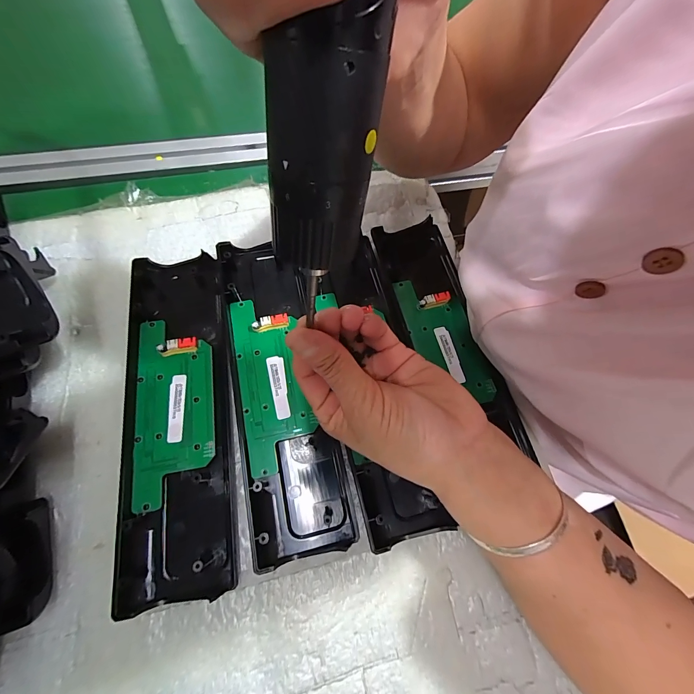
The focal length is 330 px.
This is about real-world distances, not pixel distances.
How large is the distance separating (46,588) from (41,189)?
0.349m

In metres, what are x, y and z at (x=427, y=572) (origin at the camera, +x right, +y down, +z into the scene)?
(0.054, 0.153, 0.223)

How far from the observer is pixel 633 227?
0.126 metres

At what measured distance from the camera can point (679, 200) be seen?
0.374 feet

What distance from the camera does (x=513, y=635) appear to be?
0.704 ft

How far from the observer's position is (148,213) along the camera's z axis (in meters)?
0.312

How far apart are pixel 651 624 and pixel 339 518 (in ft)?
0.557

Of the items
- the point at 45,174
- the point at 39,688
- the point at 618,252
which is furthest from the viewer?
the point at 45,174

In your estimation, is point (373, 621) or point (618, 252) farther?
point (373, 621)

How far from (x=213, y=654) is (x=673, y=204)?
321 millimetres

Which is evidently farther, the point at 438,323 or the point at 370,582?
the point at 438,323

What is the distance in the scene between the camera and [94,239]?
0.298m

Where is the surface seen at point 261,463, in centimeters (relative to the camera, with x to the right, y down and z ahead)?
(-6.0, 8.2, 23.1)

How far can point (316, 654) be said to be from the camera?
203 millimetres

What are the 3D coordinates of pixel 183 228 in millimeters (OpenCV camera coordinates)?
(-153, -110, 306)

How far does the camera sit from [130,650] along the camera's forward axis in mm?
199

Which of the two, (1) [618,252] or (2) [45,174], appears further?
(2) [45,174]

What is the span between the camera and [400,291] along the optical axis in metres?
0.287

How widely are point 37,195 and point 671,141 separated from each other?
47.0cm

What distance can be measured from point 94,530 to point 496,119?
1.308 feet

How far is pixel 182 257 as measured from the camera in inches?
11.67

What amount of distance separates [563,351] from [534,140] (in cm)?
10.6

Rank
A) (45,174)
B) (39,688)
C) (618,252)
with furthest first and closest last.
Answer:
1. (45,174)
2. (39,688)
3. (618,252)
